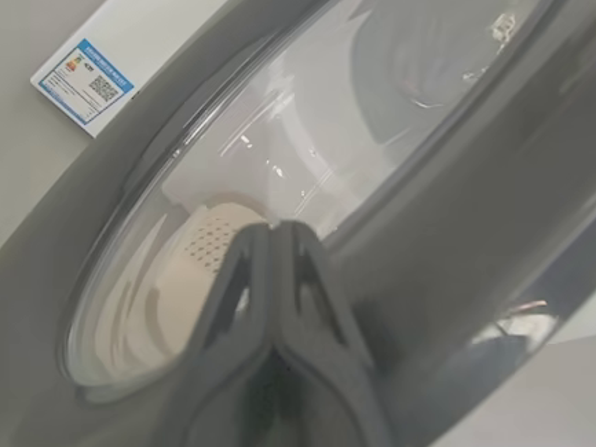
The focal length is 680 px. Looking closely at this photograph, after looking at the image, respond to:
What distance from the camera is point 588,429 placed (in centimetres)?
131.5

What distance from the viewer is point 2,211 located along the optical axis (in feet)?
2.204

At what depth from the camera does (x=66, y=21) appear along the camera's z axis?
784mm

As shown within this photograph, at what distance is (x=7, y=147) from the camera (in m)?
0.696

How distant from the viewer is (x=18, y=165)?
69.8 centimetres

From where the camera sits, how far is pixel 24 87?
727 millimetres
